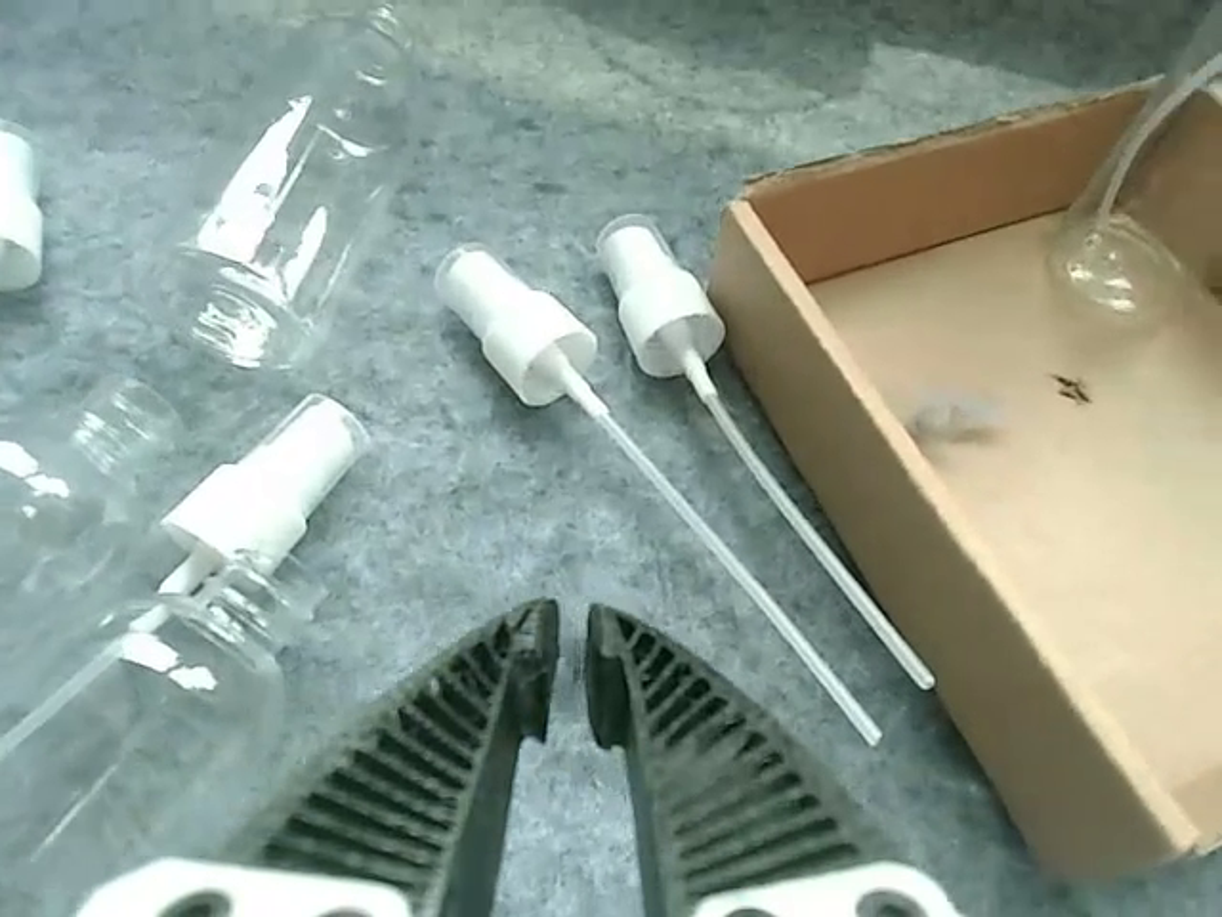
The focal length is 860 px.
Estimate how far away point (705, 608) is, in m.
0.187
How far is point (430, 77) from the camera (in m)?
0.267
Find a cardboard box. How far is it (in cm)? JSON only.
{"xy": [1041, 554], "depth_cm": 20.1}
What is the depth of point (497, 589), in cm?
18.6
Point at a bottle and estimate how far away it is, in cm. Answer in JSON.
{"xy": [163, 705], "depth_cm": 16.9}
